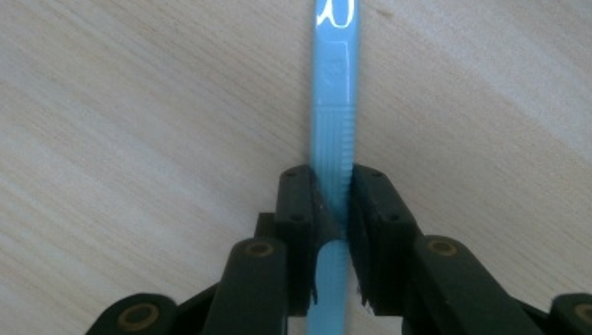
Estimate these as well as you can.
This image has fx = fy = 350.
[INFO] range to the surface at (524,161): 104 millimeters
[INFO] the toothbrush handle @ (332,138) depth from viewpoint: 86 millimeters
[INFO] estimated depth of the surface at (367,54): 100 millimeters
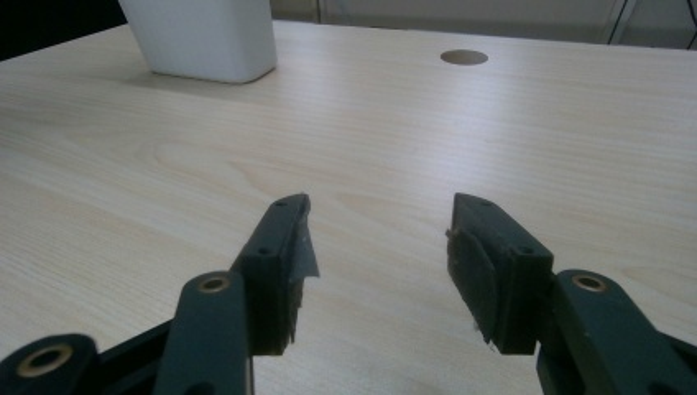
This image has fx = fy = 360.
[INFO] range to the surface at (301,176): 231 millimeters
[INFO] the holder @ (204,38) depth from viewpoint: 329 millimeters
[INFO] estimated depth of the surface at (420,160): 238 millimeters
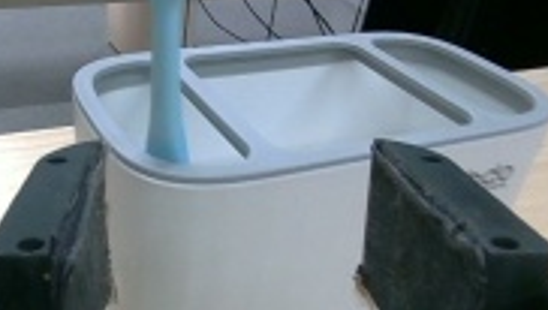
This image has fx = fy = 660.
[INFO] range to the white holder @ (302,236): 181 millimeters
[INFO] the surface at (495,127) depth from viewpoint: 201 millimeters
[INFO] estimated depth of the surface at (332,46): 248 millimeters
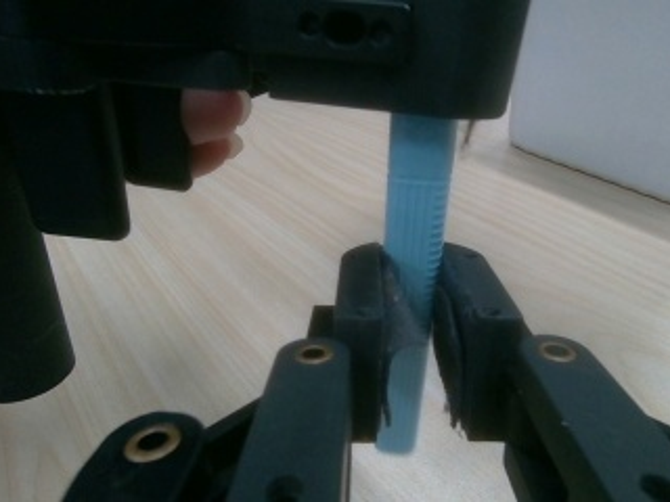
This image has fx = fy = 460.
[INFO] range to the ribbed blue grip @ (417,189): 77 millimeters
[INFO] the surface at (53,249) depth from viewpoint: 282 millimeters
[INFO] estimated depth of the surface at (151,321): 226 millimeters
